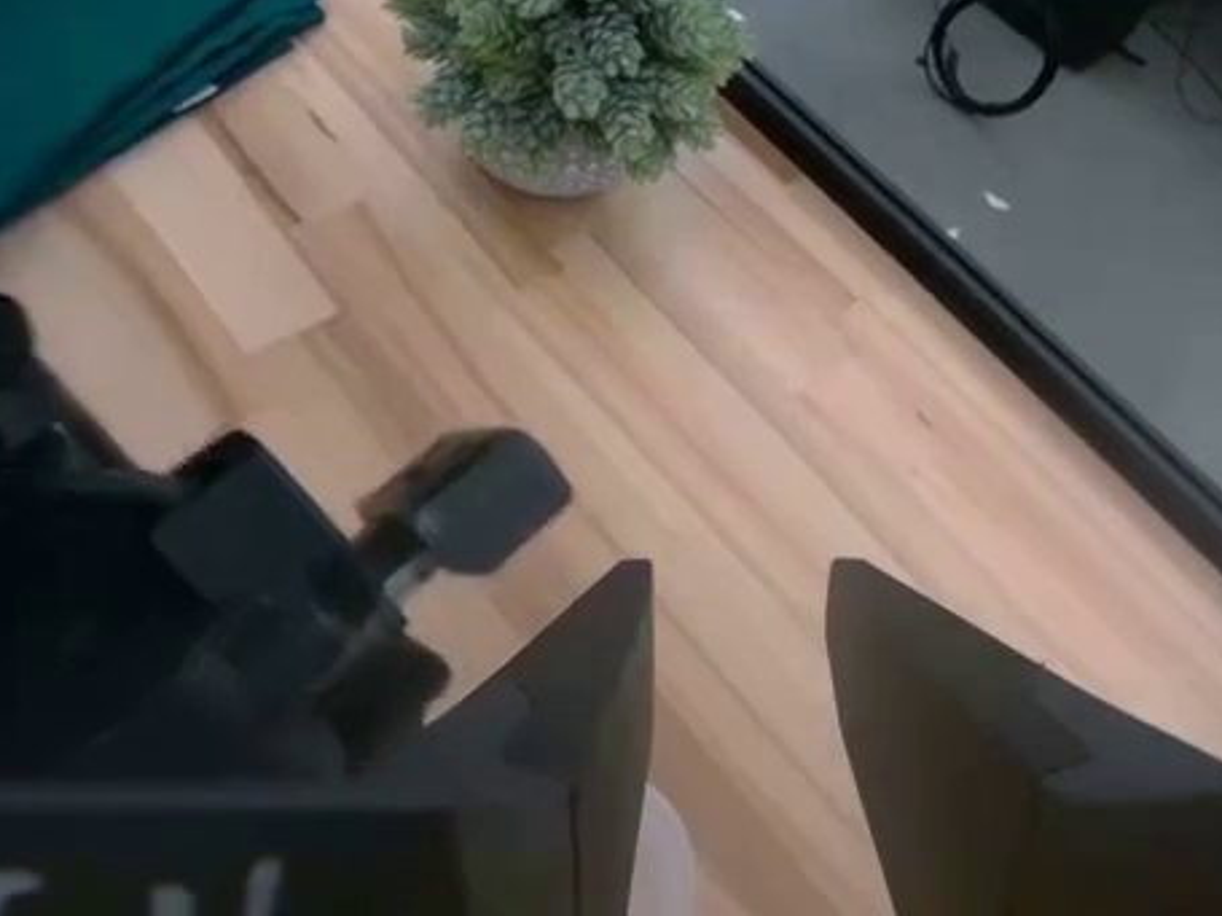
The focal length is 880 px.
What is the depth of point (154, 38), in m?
0.402
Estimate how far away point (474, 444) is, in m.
0.196
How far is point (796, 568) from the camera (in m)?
0.359
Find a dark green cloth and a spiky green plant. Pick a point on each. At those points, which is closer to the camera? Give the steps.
Dark green cloth: at (47, 52), depth ≈ 38.3 cm
Spiky green plant: at (584, 41), depth ≈ 32.5 cm
Compare the depths: 32.5 < 38.3
Closer: spiky green plant
